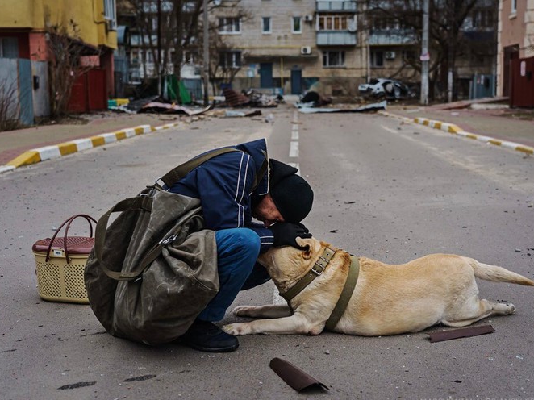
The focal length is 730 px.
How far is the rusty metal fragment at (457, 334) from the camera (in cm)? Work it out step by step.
Opposite edges: (427, 338), (493, 327)
Actual size ≈ 37.9 cm
Size in pixels = √((493 - 427)² + (338 - 327)²) = 67 px
Depth = focal length × actual size / size in pixels = 730 × 37.9 / 67 = 412.9 cm
